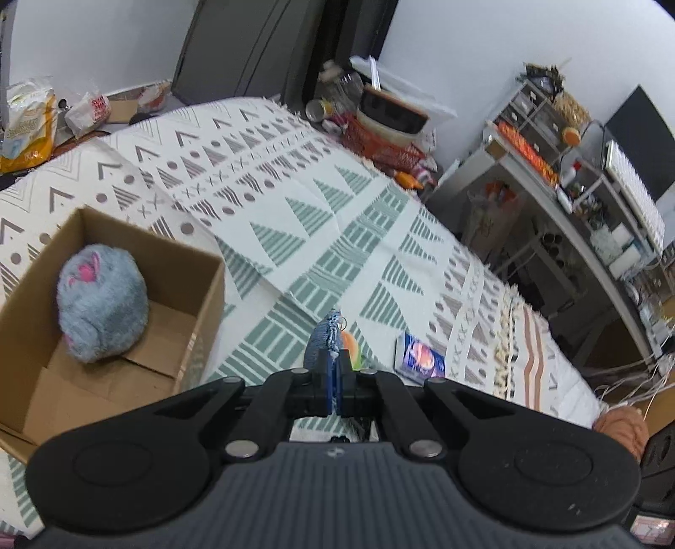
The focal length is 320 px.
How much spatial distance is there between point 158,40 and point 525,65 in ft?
4.887

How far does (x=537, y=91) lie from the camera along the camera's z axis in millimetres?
613

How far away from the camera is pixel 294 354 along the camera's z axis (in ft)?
1.037

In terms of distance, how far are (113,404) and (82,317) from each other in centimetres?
8.2

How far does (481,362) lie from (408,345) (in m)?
0.186

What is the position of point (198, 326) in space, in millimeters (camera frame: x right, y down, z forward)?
(-90, 29, 191)

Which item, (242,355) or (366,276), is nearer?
(242,355)

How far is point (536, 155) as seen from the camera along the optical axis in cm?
67.3

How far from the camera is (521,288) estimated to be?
3.323 feet

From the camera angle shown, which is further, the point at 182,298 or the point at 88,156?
the point at 88,156

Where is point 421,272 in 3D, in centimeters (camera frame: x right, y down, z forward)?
(13.7, -1.5, 48.7)

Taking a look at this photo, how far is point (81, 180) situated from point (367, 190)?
0.483 m

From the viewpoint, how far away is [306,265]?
400mm

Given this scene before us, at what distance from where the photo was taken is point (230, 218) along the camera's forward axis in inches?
15.43

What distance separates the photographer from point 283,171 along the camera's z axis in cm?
49.5

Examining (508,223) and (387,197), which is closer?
(387,197)

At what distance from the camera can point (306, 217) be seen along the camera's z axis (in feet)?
1.485

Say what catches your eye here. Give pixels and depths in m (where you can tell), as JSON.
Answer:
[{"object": "grey plush", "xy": [101, 304], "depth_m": 0.192}, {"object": "cardboard box", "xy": [198, 304]}, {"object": "blue packet", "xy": [420, 359], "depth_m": 0.354}, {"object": "burger toy", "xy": [352, 344]}, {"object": "denim pouch", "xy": [325, 342]}]
